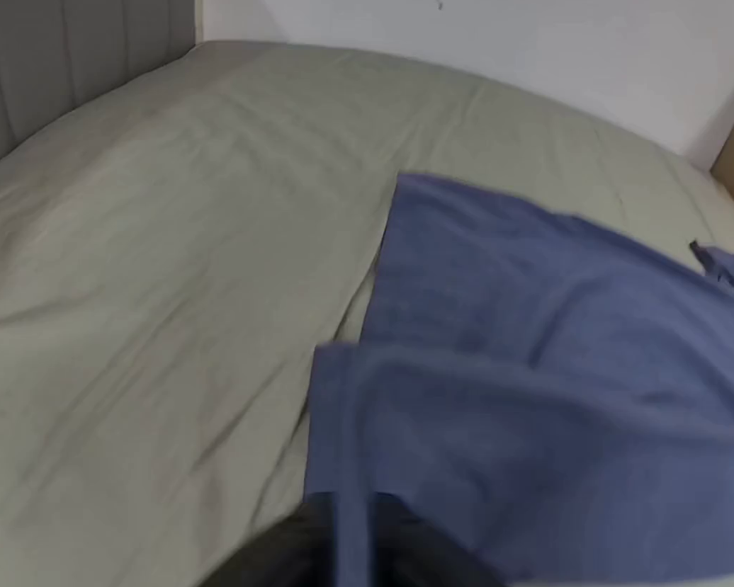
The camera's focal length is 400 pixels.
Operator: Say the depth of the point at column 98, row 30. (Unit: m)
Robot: Approx. 0.500 m.
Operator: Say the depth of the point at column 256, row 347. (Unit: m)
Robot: Approx. 0.240 m.
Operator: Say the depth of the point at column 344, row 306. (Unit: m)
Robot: Approx. 0.275 m.
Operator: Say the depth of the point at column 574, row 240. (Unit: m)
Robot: Approx. 0.369 m.
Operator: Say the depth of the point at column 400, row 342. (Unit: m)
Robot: Approx. 0.255 m.
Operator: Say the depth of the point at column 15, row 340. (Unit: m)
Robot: Approx. 0.209 m.
